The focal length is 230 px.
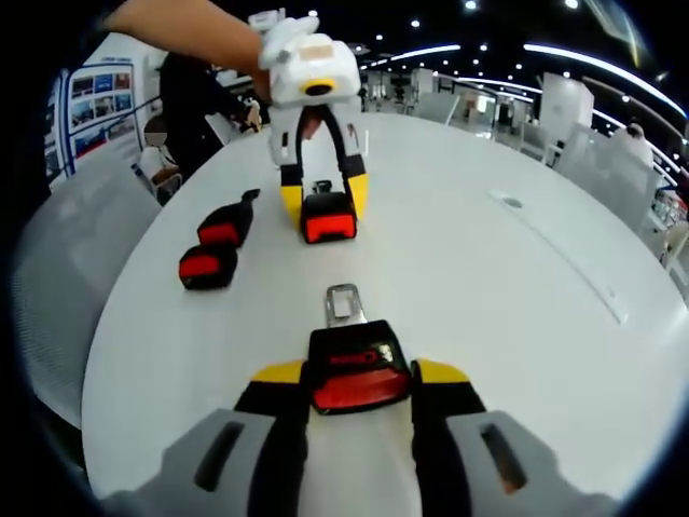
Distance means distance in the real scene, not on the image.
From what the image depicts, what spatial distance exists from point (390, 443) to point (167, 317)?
201mm

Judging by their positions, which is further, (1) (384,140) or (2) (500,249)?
(1) (384,140)

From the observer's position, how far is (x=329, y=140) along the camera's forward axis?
2.012 ft

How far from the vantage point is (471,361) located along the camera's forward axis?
119 millimetres

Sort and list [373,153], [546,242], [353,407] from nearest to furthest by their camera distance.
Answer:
1. [353,407]
2. [546,242]
3. [373,153]

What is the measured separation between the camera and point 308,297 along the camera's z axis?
0.556ft

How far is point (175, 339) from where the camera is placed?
0.453 feet

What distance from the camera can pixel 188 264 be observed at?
0.536ft

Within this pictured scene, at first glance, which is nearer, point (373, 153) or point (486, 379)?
point (486, 379)

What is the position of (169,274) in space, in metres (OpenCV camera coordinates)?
(-0.196, 0.017, 0.198)

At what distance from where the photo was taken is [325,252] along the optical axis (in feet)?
0.69

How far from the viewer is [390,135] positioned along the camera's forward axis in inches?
25.84

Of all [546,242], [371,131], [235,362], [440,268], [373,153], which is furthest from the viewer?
[371,131]

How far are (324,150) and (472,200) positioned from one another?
380mm

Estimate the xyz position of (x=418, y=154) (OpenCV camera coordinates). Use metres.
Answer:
(0.170, -0.240, 0.465)

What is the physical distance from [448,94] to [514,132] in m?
4.50

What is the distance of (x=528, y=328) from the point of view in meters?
0.13

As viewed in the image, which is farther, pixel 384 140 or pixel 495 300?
pixel 384 140

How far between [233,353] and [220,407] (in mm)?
41

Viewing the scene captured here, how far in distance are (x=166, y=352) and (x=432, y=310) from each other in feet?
0.70

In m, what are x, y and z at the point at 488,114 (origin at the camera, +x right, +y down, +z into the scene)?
(3.566, -3.629, 3.959)

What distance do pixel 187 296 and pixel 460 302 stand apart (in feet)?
0.78

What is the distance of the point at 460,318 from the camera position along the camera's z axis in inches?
5.69
